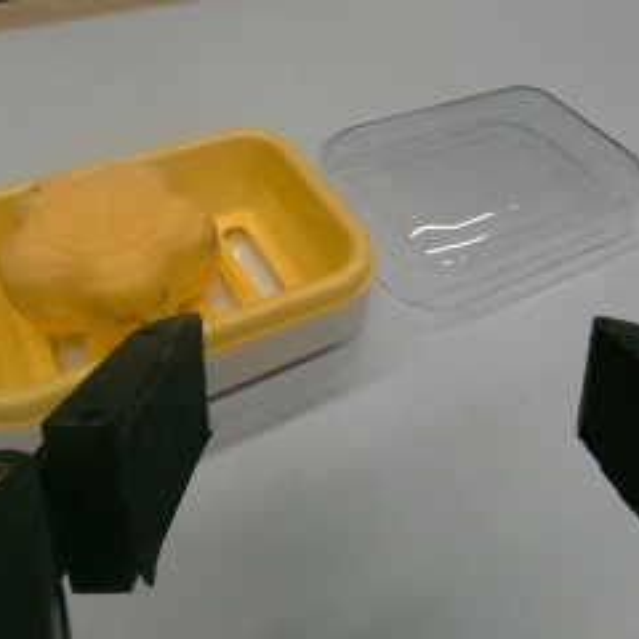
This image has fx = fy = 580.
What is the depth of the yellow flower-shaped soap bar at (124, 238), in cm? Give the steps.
Real size ~ 6.1 cm
Edge pixels: (7, 297), (195, 203)
Size in the image = sqrt((195 - 7)**2 + (297 - 203)**2) = 210 px
Depth = focal length * real size / size in the image = 580 * 6.1 / 210 = 16.8 cm
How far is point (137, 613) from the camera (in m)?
0.148
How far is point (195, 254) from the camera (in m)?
0.178
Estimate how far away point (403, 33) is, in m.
0.363
